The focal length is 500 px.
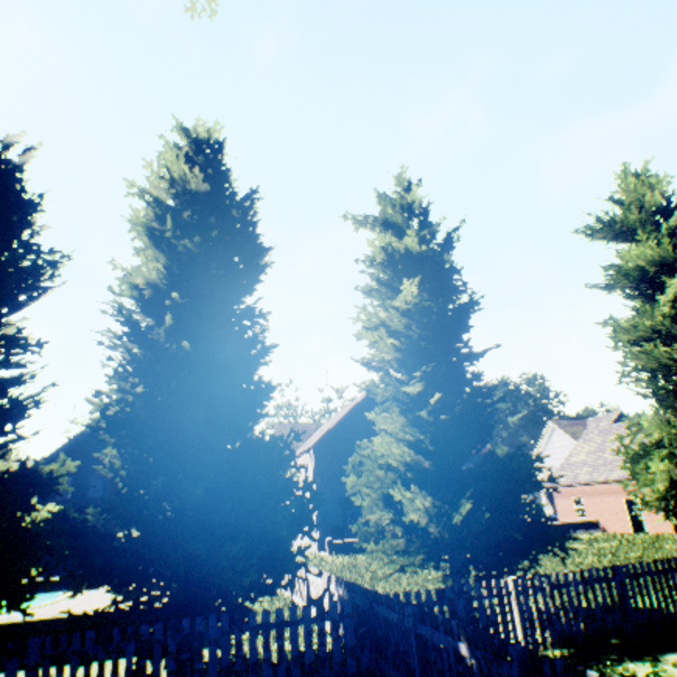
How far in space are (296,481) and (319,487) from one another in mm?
25288

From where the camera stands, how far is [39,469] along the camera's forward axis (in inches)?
407

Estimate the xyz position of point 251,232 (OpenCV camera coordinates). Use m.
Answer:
(-2.06, -2.49, 11.54)

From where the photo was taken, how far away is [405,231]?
15188 millimetres

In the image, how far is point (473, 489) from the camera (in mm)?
12272

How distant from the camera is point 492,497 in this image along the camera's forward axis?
1232cm

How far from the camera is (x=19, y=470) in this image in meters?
9.38

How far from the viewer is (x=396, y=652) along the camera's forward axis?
7807 millimetres

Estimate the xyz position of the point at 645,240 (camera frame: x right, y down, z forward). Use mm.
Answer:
(10557, -3403, 17730)

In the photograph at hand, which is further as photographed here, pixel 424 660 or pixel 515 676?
pixel 424 660

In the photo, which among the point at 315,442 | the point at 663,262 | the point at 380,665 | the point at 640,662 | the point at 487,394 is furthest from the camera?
the point at 315,442

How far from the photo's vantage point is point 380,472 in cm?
1292

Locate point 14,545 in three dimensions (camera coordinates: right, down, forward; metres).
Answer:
(-5.98, 3.81, 8.97)

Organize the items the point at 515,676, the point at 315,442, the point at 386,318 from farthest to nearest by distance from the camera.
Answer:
the point at 315,442 > the point at 386,318 > the point at 515,676

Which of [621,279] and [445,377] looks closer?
[445,377]

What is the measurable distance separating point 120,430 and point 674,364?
1611 cm

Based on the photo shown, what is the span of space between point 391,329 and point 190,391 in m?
5.98

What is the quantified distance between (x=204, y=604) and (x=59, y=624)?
5.42 metres

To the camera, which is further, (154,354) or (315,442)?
(315,442)

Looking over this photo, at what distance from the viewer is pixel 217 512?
9424mm

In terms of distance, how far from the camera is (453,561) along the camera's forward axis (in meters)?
12.7

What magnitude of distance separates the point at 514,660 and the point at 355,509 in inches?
1248

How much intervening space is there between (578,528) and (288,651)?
106ft
